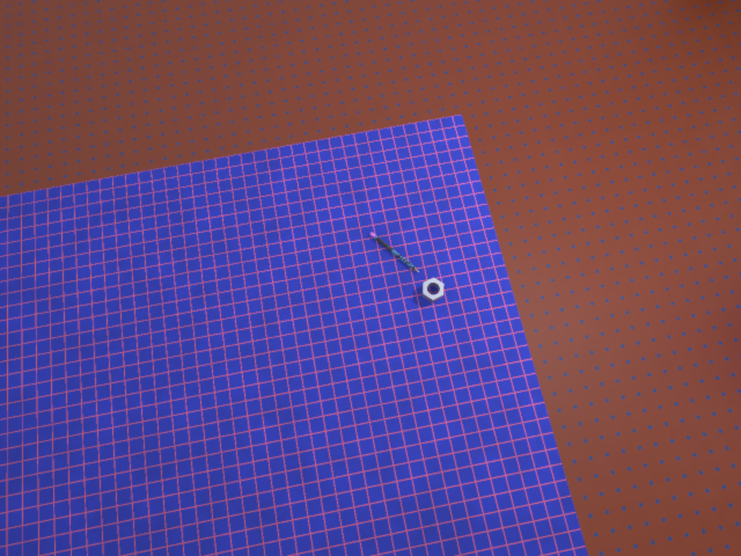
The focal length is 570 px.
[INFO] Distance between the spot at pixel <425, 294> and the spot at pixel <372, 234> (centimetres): 16.3
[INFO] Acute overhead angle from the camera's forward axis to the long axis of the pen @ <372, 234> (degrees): 46
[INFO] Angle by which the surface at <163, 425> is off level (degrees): 0
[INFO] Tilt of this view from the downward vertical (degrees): 18
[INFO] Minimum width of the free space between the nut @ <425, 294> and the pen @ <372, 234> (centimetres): 2.7
